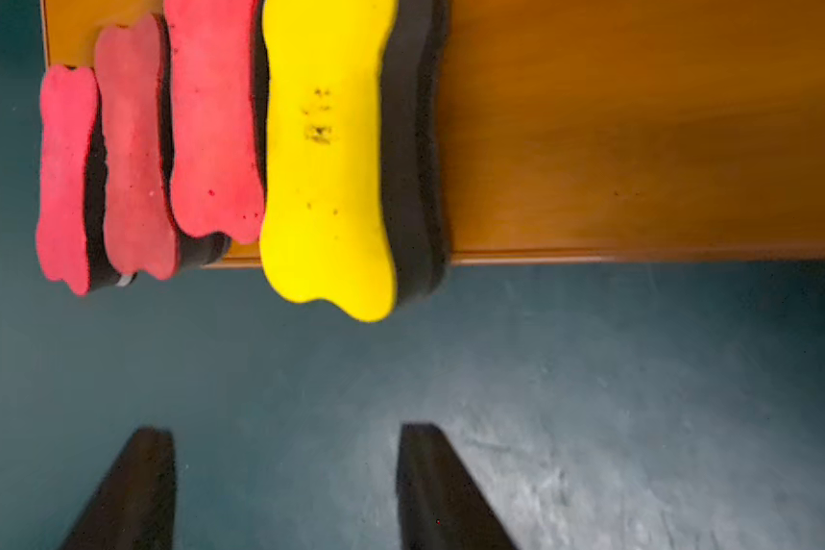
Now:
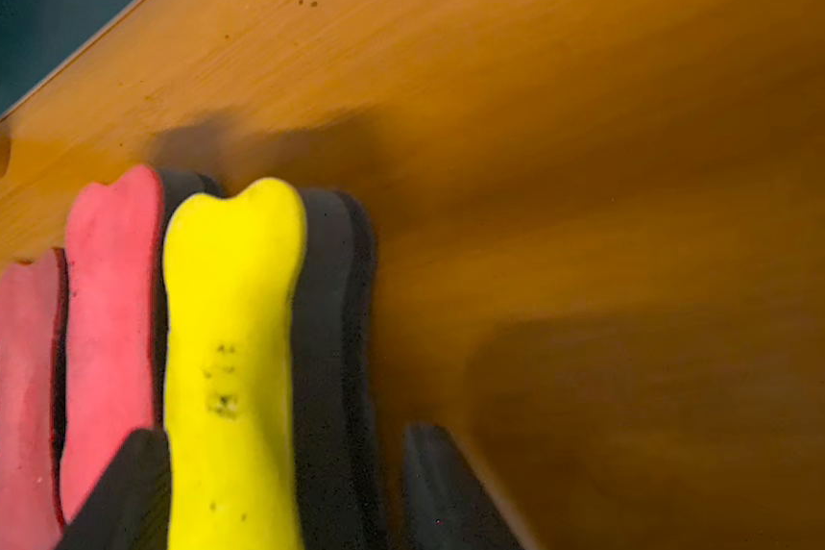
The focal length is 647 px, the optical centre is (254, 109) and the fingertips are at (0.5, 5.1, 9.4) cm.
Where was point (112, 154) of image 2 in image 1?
out of view
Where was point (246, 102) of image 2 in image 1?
out of view
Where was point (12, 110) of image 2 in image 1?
out of view
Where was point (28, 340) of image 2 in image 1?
[132, 89]
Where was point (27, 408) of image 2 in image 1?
[135, 141]
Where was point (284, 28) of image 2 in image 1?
out of view
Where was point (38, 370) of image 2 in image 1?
[144, 112]
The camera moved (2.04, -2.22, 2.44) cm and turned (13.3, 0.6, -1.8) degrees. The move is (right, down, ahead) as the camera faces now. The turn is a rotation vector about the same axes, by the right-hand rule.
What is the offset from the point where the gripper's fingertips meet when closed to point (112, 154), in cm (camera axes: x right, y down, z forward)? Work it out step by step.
Same point in image 1: out of view, so can't triangulate
Depth: about 19.3 cm
Right of the camera = (x - centre x) * depth / focal length = (112 - 254) * 19.3 / 647 = -4.2 cm
Down from the camera = (y - centre y) * depth / focal length = (154 - 109) * 19.3 / 647 = 1.3 cm
Offset = (right, down, depth) - fingertips = (-4.2, 1.3, 19.3) - (0.5, 5.1, 9.4) = (-4.7, -3.8, 9.9) cm
Between the fingers? no
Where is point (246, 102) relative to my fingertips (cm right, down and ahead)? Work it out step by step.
Same point in image 1: out of view, so can't triangulate
Depth: about 16.1 cm
Right of the camera = (x - centre x) * depth / focal length = (246 - 254) * 16.1 / 647 = -0.2 cm
Down from the camera = (y - centre y) * depth / focal length = (102 - 109) * 16.1 / 647 = -0.2 cm
Offset = (right, down, depth) - fingertips = (-0.2, -0.2, 16.1) - (0.5, 5.1, 9.4) = (-0.7, -5.3, 6.7) cm
Between the fingers? no
